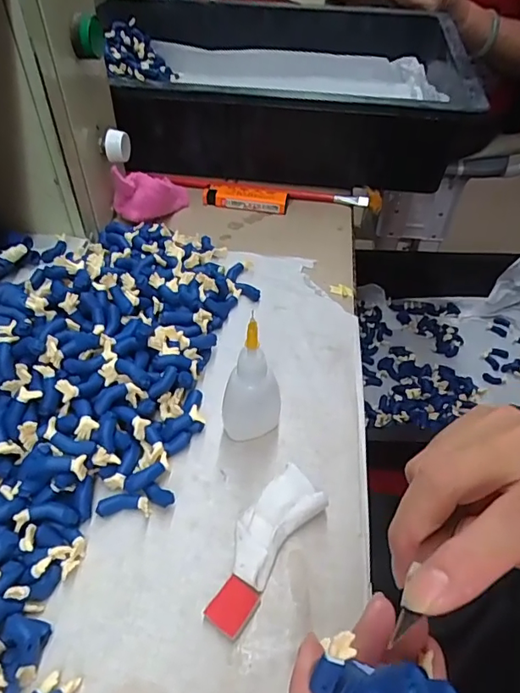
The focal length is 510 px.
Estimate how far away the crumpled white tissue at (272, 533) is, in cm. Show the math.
Edges: (308, 478), (235, 575)
Real size ~ 6.3 cm
Apparent size = sqrt((308 - 235)**2 + (575 - 478)**2) = 121 px
Depth = focal length * real size / apparent size = 510 * 6.3 / 121 = 26.6 cm
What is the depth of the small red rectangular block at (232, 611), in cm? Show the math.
Edges: (249, 585), (216, 628)
Real size ~ 2.6 cm
Apparent size = sqrt((249 - 216)**2 + (628 - 585)**2) = 54 px
Depth = focal length * real size / apparent size = 510 * 2.6 / 54 = 24.6 cm
